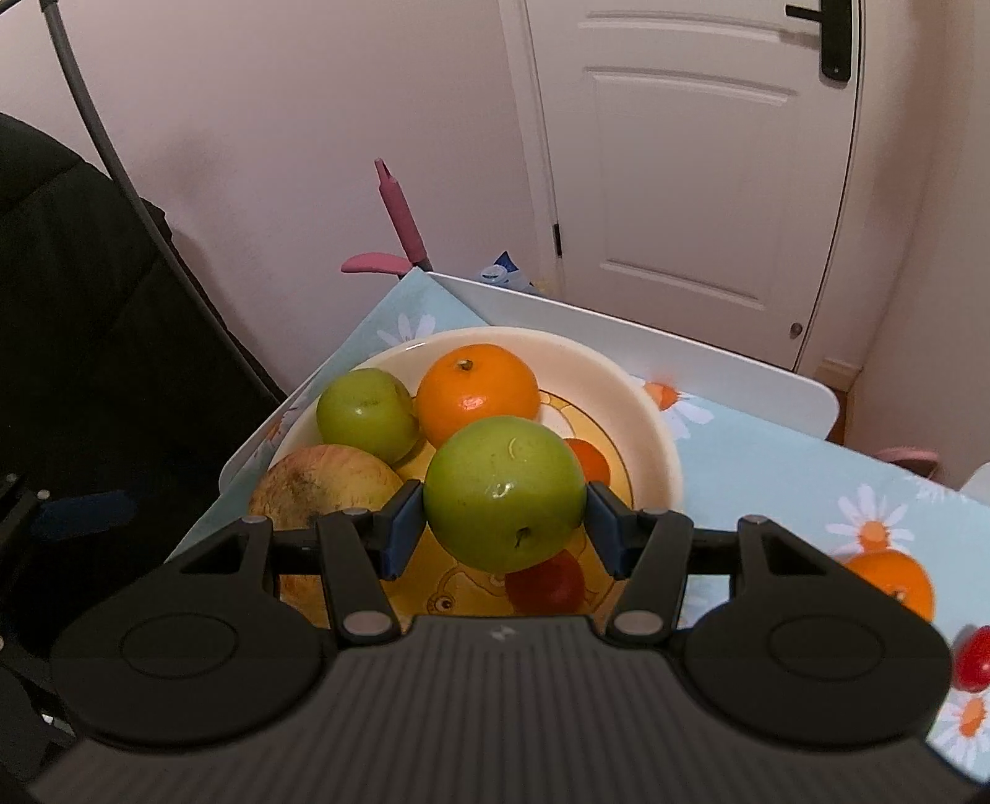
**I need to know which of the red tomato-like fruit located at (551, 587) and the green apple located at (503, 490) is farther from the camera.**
The red tomato-like fruit is deeper.

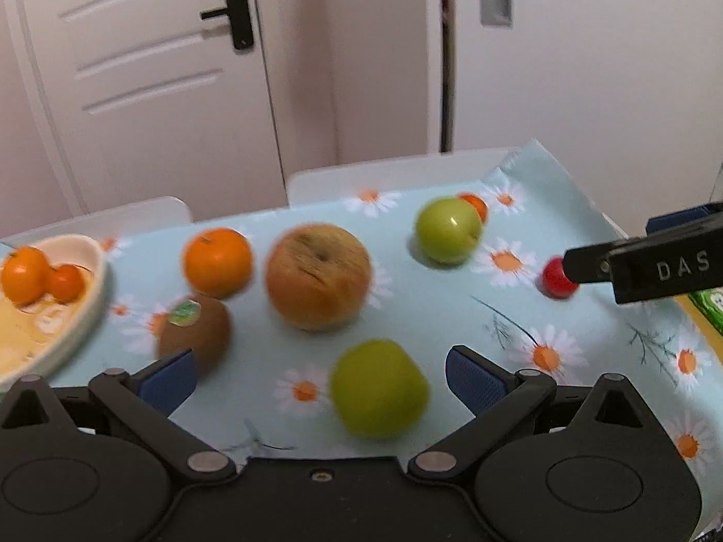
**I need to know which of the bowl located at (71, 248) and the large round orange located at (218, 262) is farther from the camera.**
The bowl is deeper.

